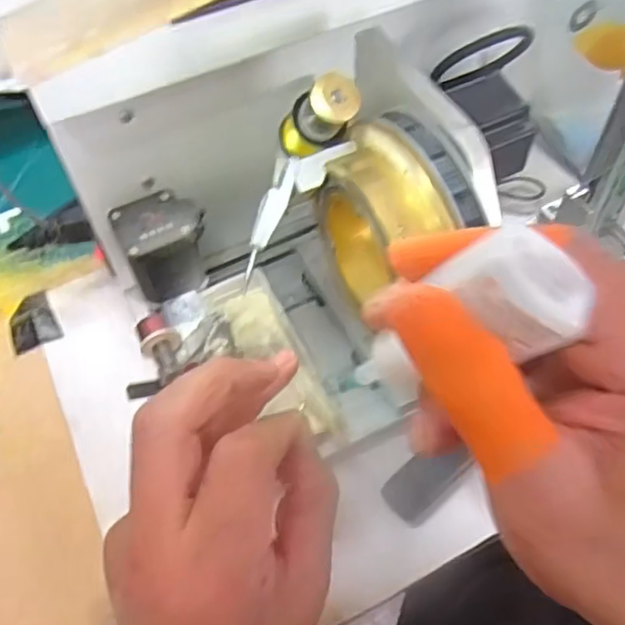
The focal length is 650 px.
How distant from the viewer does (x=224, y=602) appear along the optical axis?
21.4 cm

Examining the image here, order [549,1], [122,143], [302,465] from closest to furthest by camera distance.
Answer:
[302,465] < [122,143] < [549,1]

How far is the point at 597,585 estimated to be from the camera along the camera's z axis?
18.8cm

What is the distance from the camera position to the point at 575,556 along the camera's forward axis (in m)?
0.18

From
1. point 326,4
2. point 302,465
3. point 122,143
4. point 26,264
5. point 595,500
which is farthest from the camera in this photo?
point 26,264

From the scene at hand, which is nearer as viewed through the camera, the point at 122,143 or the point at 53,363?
the point at 122,143

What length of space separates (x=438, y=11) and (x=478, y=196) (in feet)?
0.67

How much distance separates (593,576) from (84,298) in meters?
0.40

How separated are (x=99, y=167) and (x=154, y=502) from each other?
0.23 metres

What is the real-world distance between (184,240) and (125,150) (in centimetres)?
6.4

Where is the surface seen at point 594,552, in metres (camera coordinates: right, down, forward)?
(0.079, 0.067, 0.181)

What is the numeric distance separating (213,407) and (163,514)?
3.9 centimetres

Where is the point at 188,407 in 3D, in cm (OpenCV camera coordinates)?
(-4.3, 3.3, 22.7)

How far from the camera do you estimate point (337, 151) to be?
309mm

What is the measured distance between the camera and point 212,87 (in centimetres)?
37.7

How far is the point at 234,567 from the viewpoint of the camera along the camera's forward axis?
216 mm

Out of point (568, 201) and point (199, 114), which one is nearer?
point (199, 114)

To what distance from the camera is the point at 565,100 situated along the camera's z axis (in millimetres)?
509

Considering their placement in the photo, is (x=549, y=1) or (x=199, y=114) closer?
(x=199, y=114)

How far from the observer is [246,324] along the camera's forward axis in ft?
1.45

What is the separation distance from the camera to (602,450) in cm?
17.4

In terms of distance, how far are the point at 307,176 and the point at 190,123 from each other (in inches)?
4.82

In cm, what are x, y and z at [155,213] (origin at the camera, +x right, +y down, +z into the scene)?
(-9.3, -5.9, 38.8)
